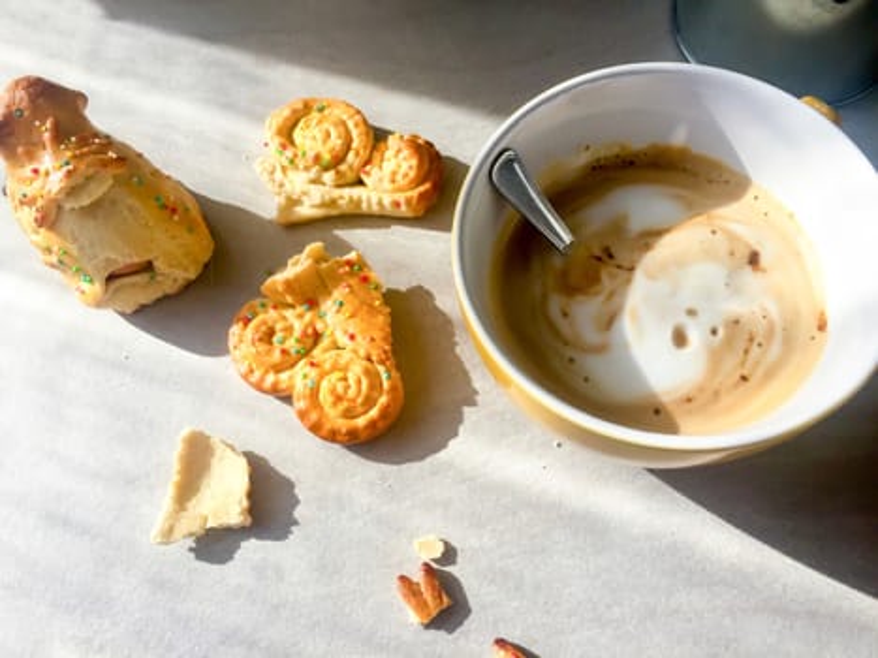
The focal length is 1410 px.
In this image, the depth of the golden brown pastry bun @ [344, 164] is roughly 43.9 cm.
The depth at the pale cookie crumb @ [203, 489] is 41.6 cm.
Comparing the metal spoon and the spot at [267, 62], the more distant object is the spot at [267, 62].
The depth at the baked pastry crust @ [322, 344] is 42.2 cm.
The depth of the spot at [437, 185] is 43.9 cm.
The spot at [155, 527] appears at a camera distance of 41.6 cm.
Along the camera's viewing axis, the spot at [249, 275] is 44.2 cm out.
